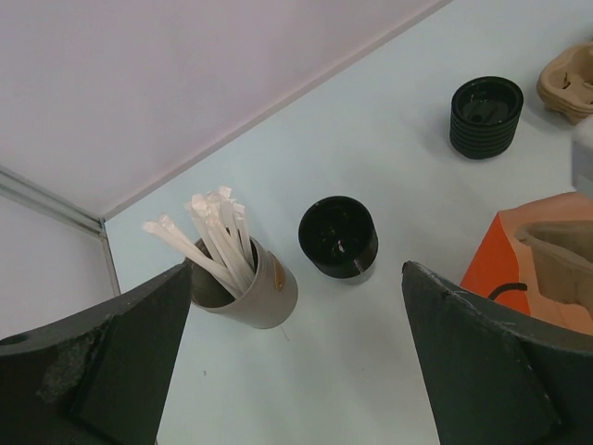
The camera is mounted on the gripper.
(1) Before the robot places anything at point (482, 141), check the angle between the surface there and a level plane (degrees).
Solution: 87 deg
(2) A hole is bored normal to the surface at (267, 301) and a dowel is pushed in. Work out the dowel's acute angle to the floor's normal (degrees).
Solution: 89 deg
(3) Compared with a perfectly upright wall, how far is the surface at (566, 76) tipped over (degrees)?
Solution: 26 deg
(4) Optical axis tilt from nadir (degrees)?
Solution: 30 deg
